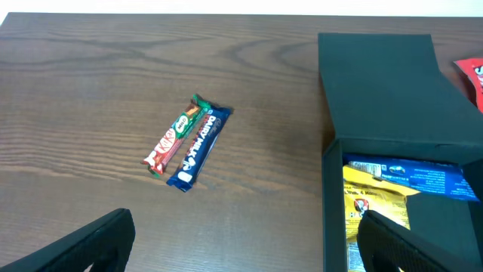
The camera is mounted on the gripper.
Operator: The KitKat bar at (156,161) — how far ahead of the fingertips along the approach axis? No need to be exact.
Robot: approximately 25 centimeters
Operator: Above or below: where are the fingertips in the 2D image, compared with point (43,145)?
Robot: below
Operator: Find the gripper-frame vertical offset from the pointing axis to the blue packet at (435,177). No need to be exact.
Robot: down by 11 centimeters
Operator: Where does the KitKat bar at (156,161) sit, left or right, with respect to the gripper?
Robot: left
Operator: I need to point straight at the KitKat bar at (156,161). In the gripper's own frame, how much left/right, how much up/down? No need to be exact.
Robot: left by 13 centimeters, down by 13 centimeters
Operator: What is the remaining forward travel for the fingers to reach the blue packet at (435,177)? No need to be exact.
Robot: approximately 19 centimeters
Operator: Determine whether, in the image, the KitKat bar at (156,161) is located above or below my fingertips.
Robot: above
